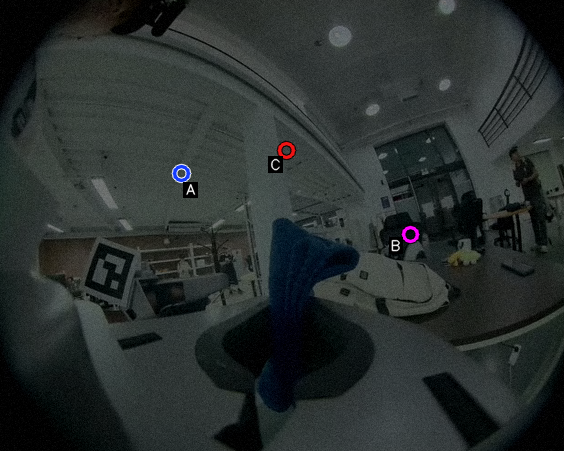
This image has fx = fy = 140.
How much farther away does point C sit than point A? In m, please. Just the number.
0.39
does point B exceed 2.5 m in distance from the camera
no
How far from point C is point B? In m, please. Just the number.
2.22
